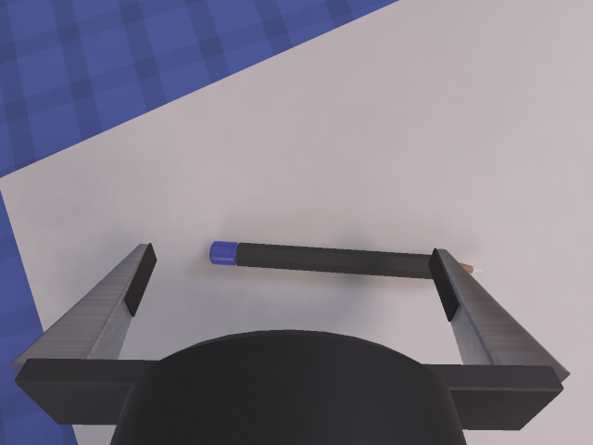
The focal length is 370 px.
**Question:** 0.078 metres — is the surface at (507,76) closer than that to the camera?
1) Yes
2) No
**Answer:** 2) No

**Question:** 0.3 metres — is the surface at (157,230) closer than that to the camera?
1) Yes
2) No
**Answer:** 1) Yes

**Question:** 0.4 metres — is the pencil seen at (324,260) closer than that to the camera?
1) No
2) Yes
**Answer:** 2) Yes

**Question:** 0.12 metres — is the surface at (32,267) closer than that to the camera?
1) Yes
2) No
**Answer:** 2) No

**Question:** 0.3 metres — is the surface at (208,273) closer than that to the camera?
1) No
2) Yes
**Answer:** 2) Yes

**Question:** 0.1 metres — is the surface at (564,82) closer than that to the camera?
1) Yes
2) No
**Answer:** 2) No

